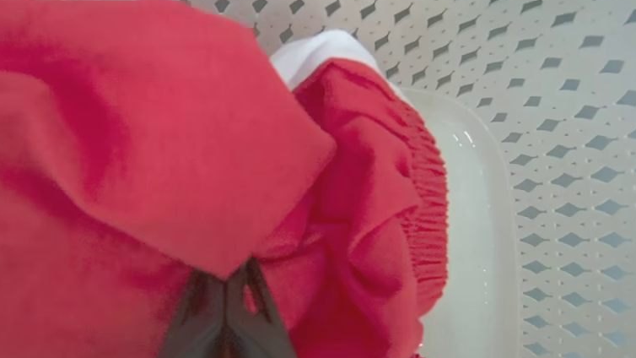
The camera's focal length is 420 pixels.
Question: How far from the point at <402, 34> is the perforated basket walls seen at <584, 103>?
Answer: 5.4 cm

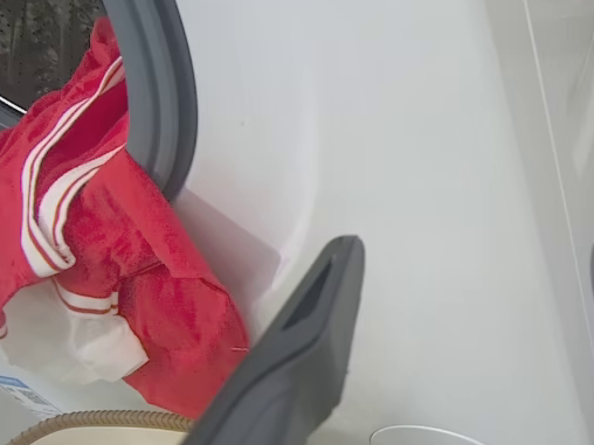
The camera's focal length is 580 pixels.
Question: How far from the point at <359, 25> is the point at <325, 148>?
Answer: 5.6 cm

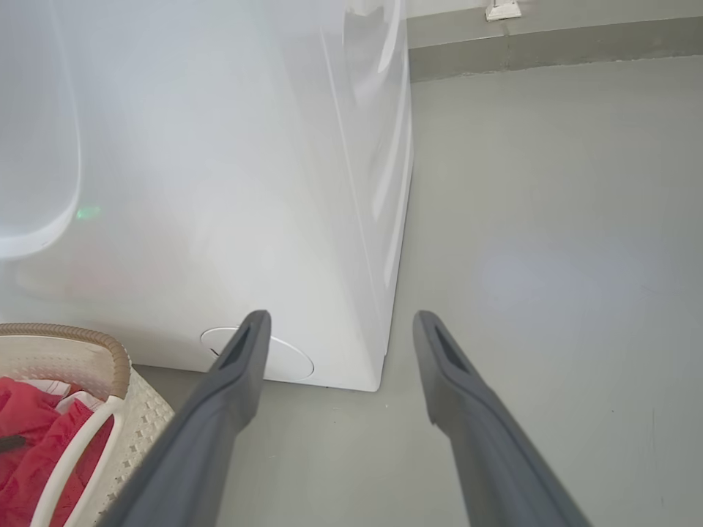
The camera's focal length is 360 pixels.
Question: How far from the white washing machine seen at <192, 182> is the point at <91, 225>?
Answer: 8.8 cm

